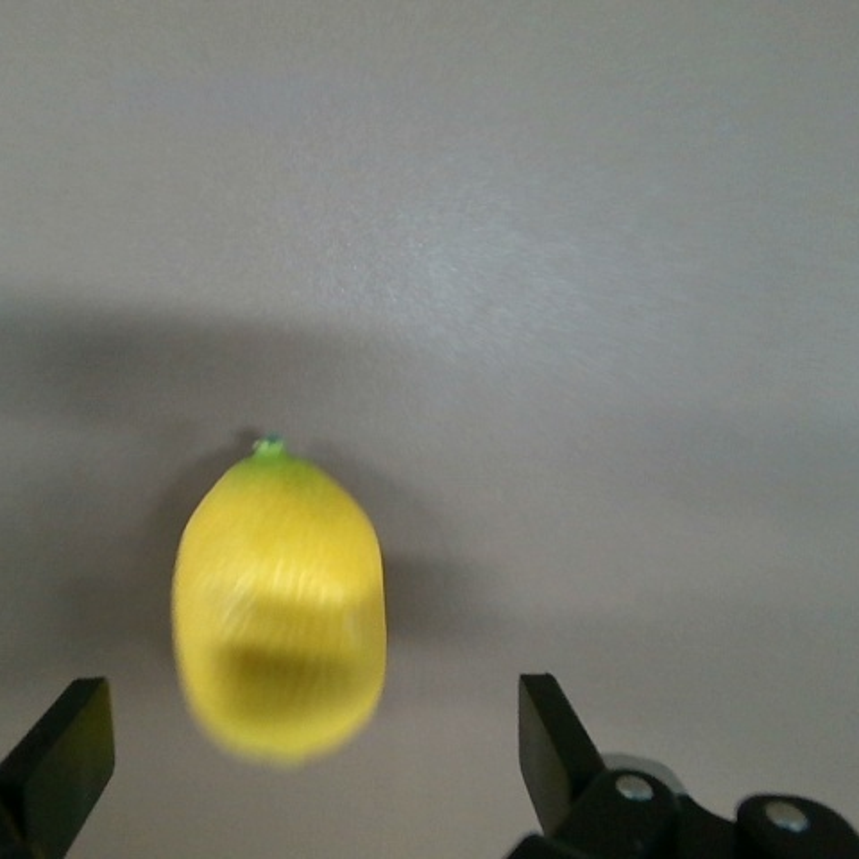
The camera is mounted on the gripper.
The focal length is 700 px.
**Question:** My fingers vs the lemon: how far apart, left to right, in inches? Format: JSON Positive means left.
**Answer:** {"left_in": 0.4}

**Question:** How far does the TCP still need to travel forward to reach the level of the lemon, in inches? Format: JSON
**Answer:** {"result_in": 0.5}

